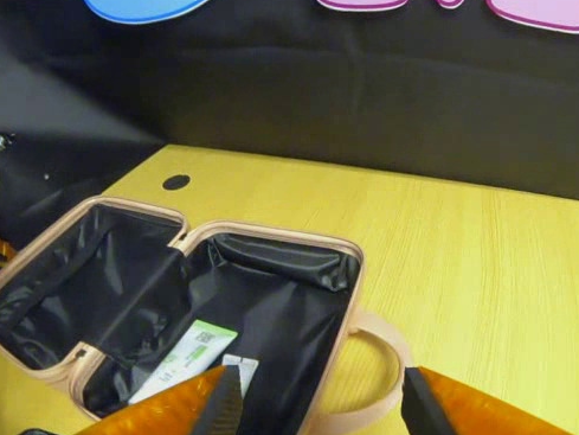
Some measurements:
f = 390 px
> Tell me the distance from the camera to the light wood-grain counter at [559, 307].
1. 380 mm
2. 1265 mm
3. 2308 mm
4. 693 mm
1
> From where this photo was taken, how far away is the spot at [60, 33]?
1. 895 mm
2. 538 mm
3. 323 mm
2
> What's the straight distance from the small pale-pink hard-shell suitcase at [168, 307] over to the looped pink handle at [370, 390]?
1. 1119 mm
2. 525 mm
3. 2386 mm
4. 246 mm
4
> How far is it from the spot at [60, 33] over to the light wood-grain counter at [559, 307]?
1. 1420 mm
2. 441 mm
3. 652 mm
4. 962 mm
4
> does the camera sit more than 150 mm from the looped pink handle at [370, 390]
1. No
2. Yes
2
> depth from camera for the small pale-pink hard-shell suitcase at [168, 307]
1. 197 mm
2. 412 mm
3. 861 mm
2
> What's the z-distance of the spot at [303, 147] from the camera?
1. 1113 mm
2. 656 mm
2
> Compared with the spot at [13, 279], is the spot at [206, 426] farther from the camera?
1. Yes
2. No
2
